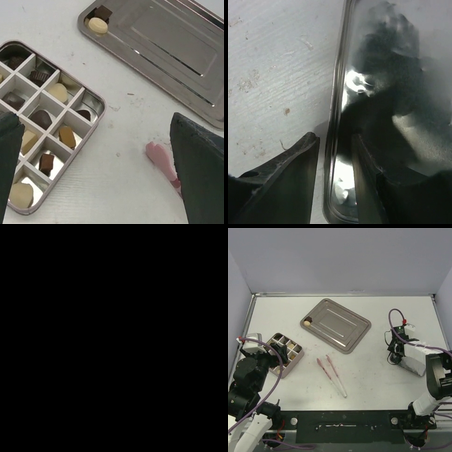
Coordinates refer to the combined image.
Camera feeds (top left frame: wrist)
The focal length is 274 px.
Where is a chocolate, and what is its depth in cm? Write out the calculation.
Position in the image: (41, 118)
Edge pixels: (34, 112), (50, 125)
Span in pixels = sqrt((50 - 34)^2 + (125 - 112)^2) = 21 px
True span: about 2.9 cm
Depth = focal length * true span / span in pixels = 274 * 2.9 / 21 = 37.8 cm
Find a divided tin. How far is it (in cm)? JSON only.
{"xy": [91, 100], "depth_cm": 39.9}
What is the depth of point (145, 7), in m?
0.589
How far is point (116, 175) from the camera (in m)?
0.400
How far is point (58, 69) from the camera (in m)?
0.399
